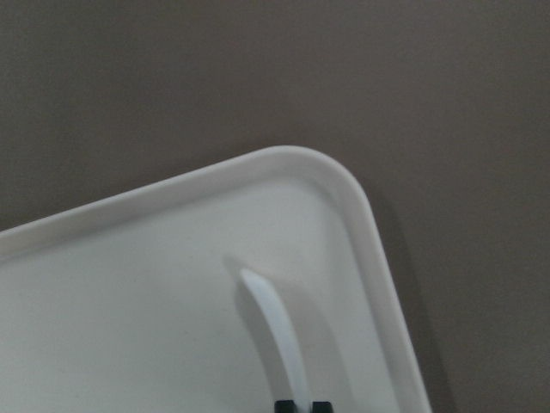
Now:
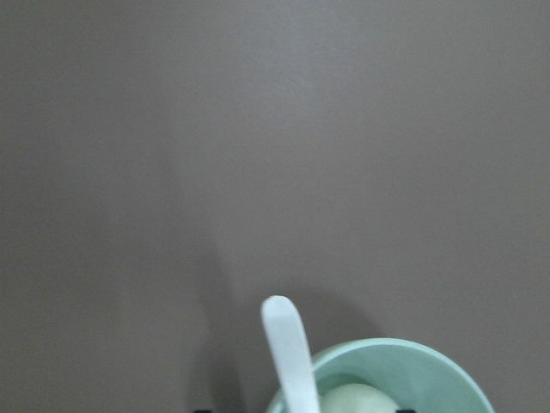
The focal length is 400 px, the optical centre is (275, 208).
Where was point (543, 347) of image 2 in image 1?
out of view
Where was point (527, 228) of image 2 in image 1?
out of view
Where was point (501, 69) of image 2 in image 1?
out of view
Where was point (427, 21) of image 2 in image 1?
out of view
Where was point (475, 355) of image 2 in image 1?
out of view
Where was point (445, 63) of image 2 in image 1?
out of view
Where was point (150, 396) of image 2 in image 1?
out of view
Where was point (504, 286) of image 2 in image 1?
out of view
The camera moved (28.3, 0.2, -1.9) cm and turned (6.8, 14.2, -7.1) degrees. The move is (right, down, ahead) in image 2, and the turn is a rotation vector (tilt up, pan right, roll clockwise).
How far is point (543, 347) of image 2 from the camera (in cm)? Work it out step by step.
In image 1: out of view, so can't triangulate
Depth by eye ≈ 28.3 cm
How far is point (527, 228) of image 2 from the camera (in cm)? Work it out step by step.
In image 1: out of view, so can't triangulate
Depth by eye ≈ 29.5 cm
